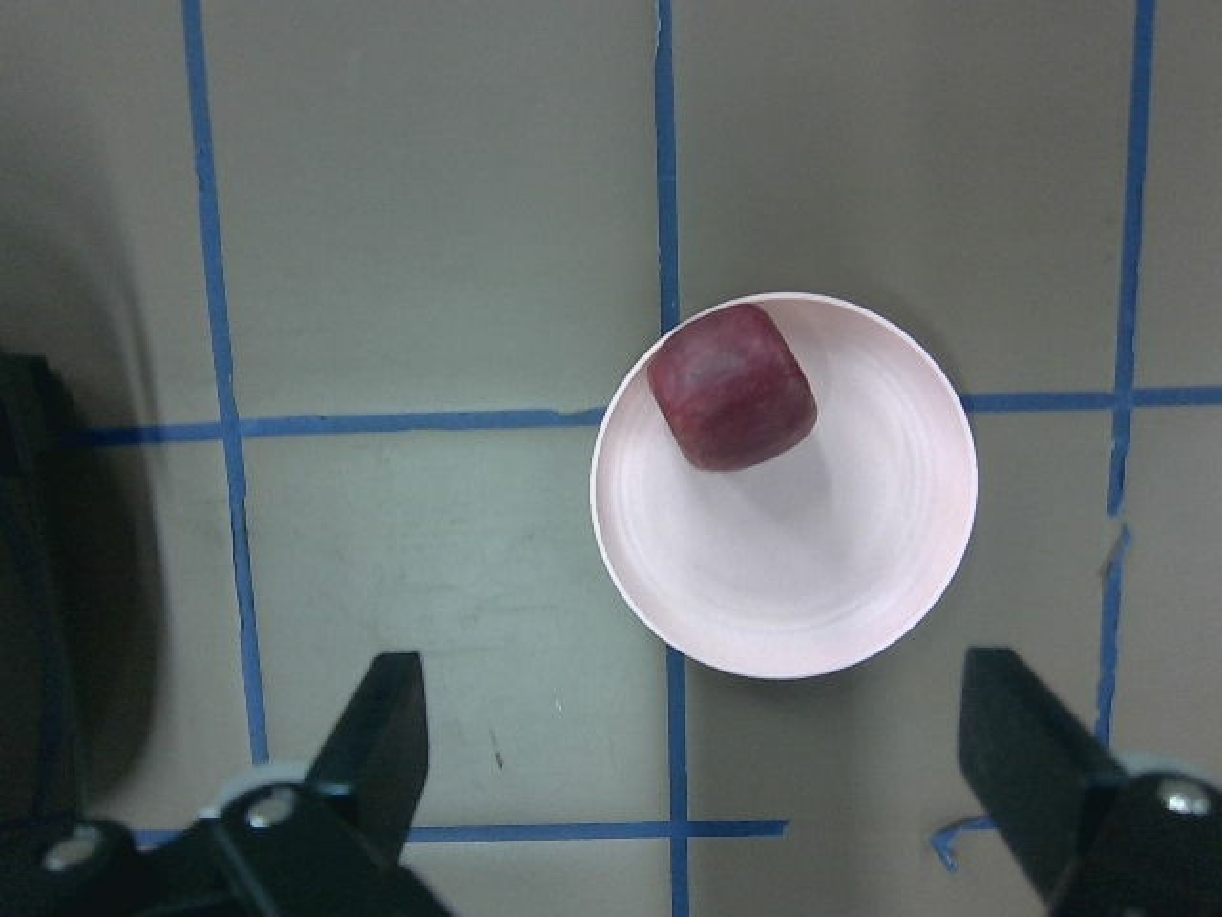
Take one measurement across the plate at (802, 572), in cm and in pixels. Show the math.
Physical size ≈ 19.7 cm
Opposite edges: (590, 485), (976, 485)
Apparent size = 976 − 590 = 386 px
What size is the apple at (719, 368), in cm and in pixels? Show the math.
Physical size ≈ 7.3 cm
Opposite edges: (695, 319), (765, 460)
Apparent size = √((765 − 695)² + (460 − 319)²) = 157 px
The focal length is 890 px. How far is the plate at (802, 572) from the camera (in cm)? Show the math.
Distance from the camera = focal length × physical size ÷ apparent size = 890 × 19.7 ÷ 386 = 45.4 cm
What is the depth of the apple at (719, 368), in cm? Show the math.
Distance from the camera = focal length × physical size ÷ apparent size = 890 × 7.3 ÷ 157 = 41.4 cm
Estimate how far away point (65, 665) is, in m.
0.455
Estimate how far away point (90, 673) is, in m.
0.503
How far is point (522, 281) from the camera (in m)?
0.469
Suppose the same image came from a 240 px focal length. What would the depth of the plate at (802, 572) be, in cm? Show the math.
Distance from the camera = focal length × physical size ÷ apparent size = 240 × 19.7 ÷ 386 = 12.2 cm
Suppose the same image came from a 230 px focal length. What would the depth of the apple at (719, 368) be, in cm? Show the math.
Distance from the camera = focal length × physical size ÷ apparent size = 230 × 7.3 ÷ 157 = 10.7 cm
